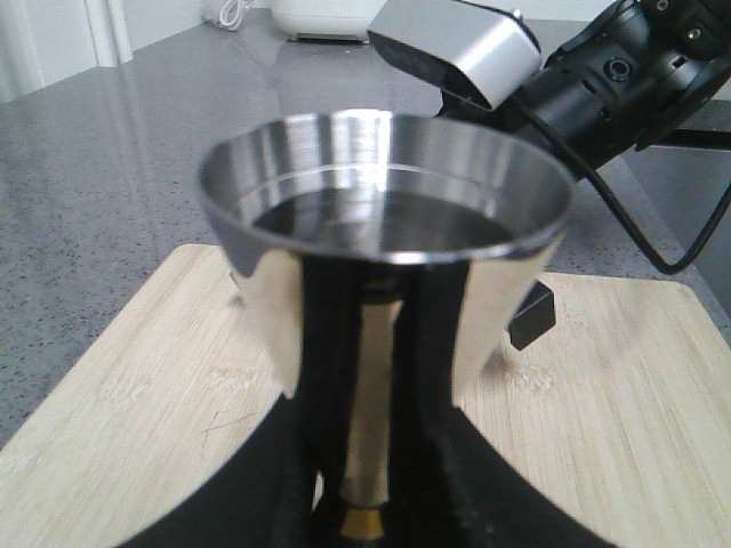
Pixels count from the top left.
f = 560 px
Q1. How much lateral travel brings the tool tip in line with the jigger at (386,239)?
A1. right: 0.4 cm

Q2. how about the jigger at (386,239), up or down from the gripper's centerline in the gripper cam?
A2. up

